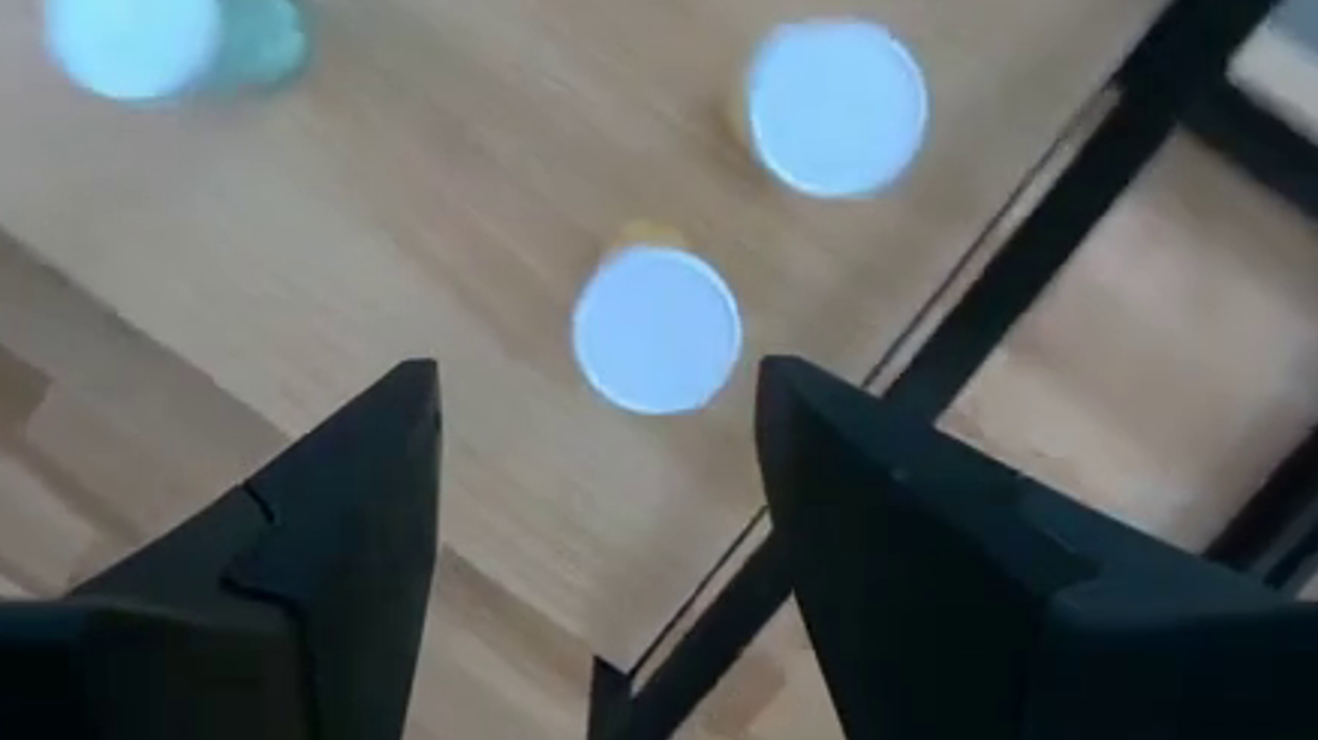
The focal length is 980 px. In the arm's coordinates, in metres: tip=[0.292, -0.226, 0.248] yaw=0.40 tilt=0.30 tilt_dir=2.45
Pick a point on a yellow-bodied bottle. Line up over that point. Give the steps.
Yellow-bodied bottle: pixel (660, 329)
Spot straight below the gripper: (630, 321)
Error right in the picture ~ 0.005 m
Error up in the picture ~ -0.002 m
Picture right, in the arm's axes = (cos(yaw), sin(yaw)) = (cos(0.40), sin(0.40)) = (0.921, 0.389)
Picture up, in the arm's axes = (-sin(yaw), cos(yaw)) = (-0.389, 0.921)
Move = error right * picture right + error up * picture up = 0.005 * (0.921, 0.389) + (-0.002) * (-0.389, 0.921) = (0.005, 0.000) m
Goal = tip + move = (0.292, -0.226) + (0.005, 0.000) = (0.297, -0.226) m
Length of the move = sqrt(0.005**2 + 0.000**2) = 0.005 m
Already lined up (within 0.02 m)? 0.005 < 0.02, so yes
